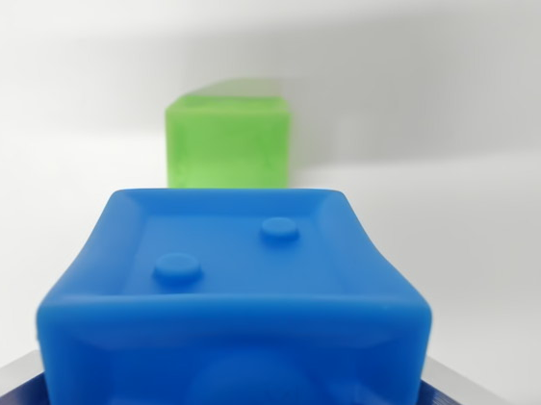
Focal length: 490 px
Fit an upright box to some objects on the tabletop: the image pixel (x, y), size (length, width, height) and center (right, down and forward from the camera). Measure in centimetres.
1. green block: [213, 141], [5.3, 3.5, 5.2], [-2.0, -3.1, 23.5] cm

